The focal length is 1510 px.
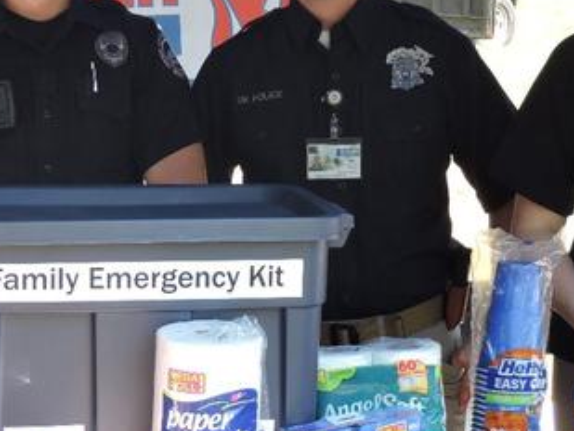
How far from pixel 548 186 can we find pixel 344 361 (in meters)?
1.03

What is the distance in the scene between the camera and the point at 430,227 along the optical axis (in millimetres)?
3333

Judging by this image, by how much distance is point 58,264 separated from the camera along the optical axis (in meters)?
1.90

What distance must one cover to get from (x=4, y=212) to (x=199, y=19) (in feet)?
7.71

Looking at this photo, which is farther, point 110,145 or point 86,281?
point 110,145

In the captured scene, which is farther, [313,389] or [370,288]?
[370,288]

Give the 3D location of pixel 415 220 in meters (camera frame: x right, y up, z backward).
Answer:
(0.28, -0.01, -3.31)

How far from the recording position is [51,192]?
2.16 m

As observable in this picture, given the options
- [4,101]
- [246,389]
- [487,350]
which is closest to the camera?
[246,389]

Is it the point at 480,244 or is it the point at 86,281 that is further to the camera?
the point at 480,244

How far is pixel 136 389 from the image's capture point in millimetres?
1947

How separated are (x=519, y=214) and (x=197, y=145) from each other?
0.66 meters

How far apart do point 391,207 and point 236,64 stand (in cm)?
47

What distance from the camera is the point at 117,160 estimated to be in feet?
10.1

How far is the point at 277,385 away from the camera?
2.00 meters

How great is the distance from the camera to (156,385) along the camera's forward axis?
1885 millimetres

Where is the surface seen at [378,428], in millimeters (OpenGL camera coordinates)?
(120, -282, -2016)

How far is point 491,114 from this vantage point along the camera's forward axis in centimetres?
332

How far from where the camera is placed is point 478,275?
2.39 metres

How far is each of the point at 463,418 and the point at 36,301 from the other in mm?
867

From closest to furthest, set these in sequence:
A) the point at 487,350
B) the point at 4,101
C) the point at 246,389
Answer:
the point at 246,389
the point at 487,350
the point at 4,101

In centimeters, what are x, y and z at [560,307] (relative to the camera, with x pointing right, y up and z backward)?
(51, -17, -286)

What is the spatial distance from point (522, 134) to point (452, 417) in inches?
24.4
